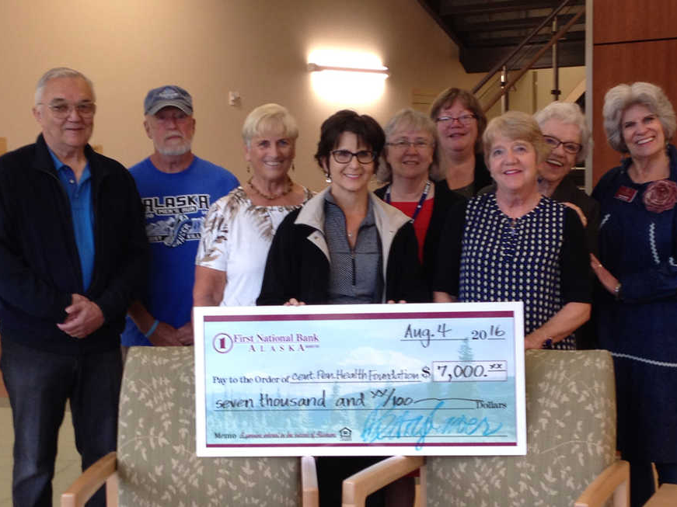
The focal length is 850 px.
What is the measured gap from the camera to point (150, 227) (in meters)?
3.11

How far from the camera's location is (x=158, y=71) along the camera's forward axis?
783 centimetres

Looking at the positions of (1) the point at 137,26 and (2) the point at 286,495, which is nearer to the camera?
(2) the point at 286,495

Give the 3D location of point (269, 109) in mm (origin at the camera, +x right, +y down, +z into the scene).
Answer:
(-227, -475, 2816)

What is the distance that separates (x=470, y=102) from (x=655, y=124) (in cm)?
72

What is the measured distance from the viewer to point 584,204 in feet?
9.04

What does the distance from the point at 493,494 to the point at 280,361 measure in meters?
0.65

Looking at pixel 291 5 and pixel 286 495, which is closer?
pixel 286 495

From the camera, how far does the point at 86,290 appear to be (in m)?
2.80

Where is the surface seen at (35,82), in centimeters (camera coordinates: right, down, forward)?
(-243, -137, 691)

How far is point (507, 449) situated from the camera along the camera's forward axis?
2.17 m

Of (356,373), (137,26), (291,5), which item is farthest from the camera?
(291,5)

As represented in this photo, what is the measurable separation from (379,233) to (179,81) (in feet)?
19.7

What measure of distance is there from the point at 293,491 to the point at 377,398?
36 cm

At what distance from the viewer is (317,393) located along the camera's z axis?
219cm

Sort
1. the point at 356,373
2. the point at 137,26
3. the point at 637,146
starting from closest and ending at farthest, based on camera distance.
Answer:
the point at 356,373 → the point at 637,146 → the point at 137,26

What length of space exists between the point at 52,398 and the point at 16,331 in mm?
244

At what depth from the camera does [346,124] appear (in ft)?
8.28

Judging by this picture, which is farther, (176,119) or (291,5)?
(291,5)

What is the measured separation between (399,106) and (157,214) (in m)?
7.66

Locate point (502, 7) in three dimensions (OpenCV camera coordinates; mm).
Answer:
(1836, -2758, 9536)

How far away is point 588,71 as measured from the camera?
548cm

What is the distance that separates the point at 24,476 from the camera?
2.77 m
